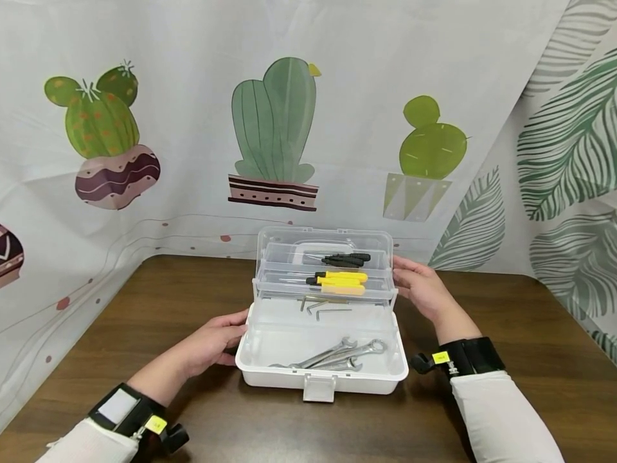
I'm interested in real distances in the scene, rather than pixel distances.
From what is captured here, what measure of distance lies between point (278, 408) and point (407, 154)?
0.53 metres

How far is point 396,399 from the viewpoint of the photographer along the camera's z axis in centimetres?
49.8

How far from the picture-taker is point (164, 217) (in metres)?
0.70

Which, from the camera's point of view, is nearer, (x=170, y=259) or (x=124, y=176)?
(x=124, y=176)

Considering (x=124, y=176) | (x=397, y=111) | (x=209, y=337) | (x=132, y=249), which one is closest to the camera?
(x=209, y=337)

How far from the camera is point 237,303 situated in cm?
66.7

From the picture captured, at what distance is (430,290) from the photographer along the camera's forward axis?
0.51m

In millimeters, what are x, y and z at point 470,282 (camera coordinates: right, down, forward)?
(379, 132, 717)

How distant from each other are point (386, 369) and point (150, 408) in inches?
14.46

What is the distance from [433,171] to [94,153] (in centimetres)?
60.7

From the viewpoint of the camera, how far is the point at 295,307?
59.8 centimetres

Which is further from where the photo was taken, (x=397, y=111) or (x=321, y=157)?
(x=321, y=157)

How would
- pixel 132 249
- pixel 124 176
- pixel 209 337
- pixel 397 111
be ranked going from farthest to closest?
pixel 132 249
pixel 124 176
pixel 397 111
pixel 209 337

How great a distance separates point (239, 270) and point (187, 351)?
32.4 cm

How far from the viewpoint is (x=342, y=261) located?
0.57 metres

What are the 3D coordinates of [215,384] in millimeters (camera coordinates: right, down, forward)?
(-152, 277, 503)

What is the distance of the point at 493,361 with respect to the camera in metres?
0.44

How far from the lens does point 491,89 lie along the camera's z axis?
19.38 inches

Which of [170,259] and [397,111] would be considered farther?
[170,259]

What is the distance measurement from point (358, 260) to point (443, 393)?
0.921 feet

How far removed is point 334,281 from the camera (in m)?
0.52

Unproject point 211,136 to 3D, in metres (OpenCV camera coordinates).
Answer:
(-0.181, -0.198, 0.581)

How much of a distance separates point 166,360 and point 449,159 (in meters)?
0.60
